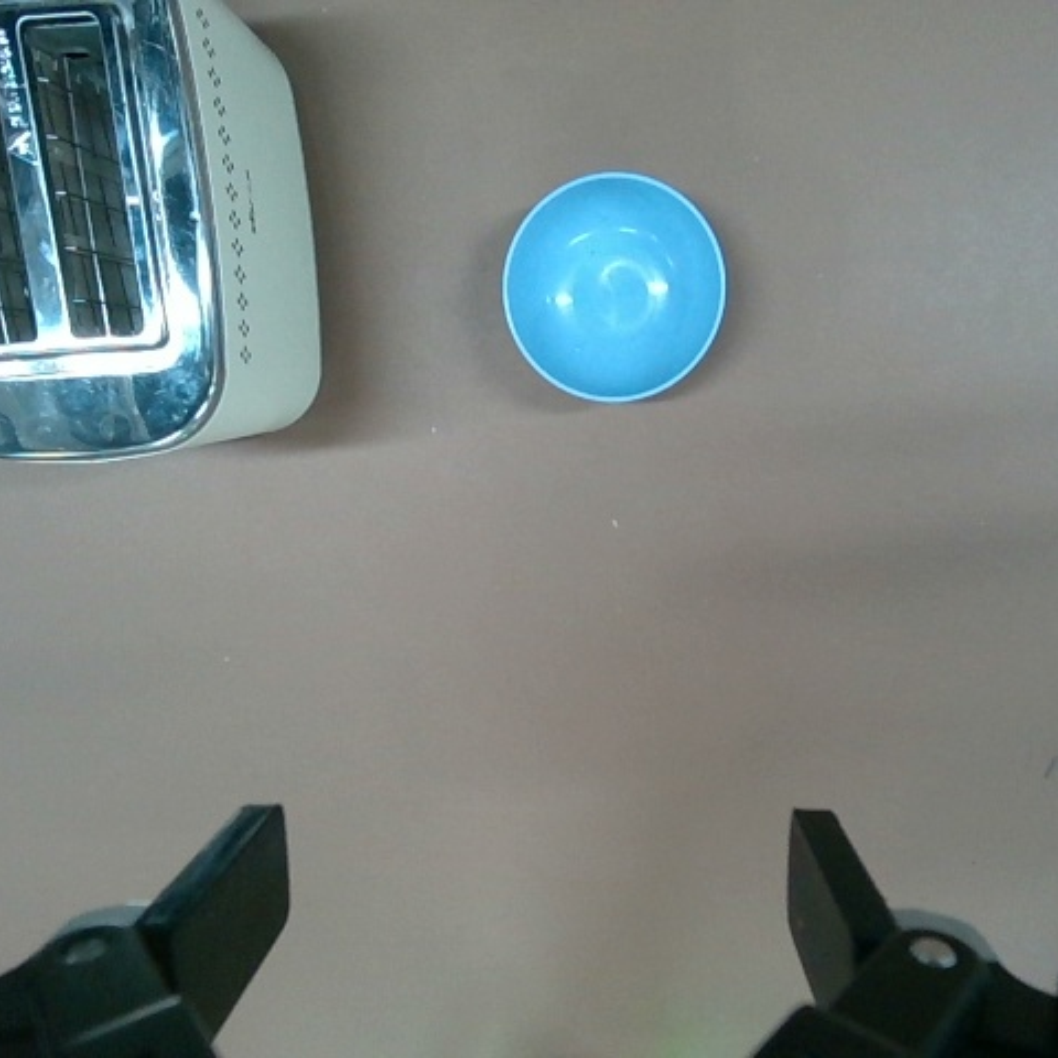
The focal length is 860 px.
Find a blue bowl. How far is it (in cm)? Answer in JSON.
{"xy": [616, 270], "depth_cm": 55.6}
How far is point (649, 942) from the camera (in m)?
0.656
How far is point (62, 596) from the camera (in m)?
0.606
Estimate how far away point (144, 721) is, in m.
0.624
